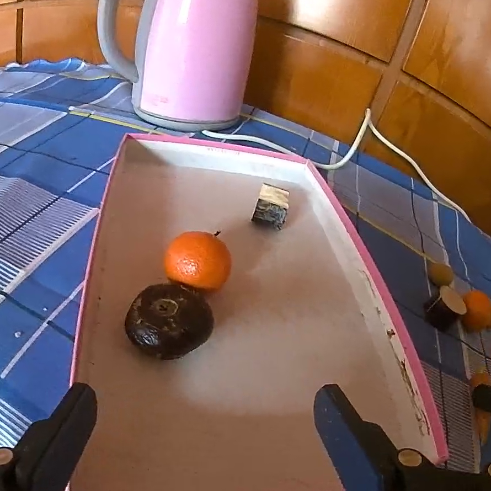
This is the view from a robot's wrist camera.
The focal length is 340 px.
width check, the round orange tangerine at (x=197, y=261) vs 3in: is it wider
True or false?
false
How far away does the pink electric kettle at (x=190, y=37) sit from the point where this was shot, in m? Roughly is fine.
approximately 0.29m
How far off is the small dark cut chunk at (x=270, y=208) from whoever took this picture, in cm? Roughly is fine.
approximately 25cm
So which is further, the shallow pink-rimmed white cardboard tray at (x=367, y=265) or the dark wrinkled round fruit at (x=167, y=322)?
the shallow pink-rimmed white cardboard tray
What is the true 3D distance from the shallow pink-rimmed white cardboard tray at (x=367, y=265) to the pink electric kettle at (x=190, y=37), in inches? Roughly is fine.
approximately 12in
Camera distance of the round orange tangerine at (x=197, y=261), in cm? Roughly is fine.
approximately 18cm
